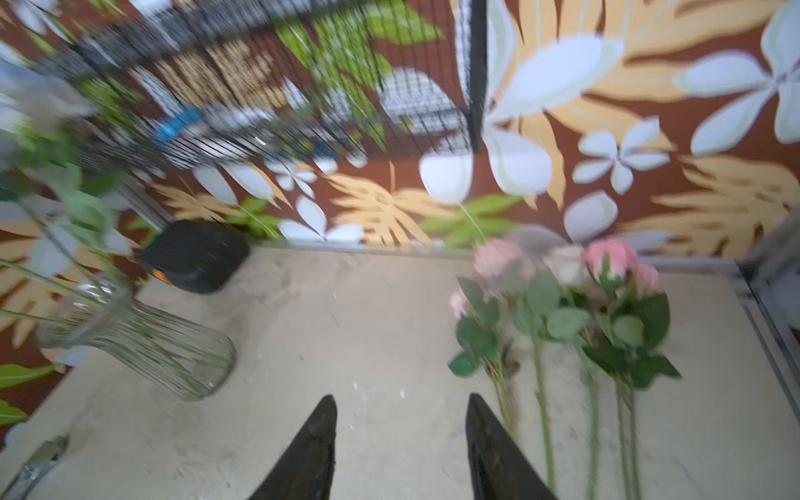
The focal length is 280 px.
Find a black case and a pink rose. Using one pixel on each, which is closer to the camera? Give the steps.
Black case: at (196, 254), depth ≈ 59.5 cm
Pink rose: at (498, 252), depth ≈ 37.3 cm
Comparison: 37.3 < 59.5
Closer: pink rose
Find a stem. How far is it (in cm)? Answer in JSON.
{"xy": [537, 339], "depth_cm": 39.2}
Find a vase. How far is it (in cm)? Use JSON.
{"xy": [176, 351], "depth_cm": 40.2}
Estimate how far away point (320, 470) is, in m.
0.08
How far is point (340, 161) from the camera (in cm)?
47.1
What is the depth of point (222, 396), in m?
0.46
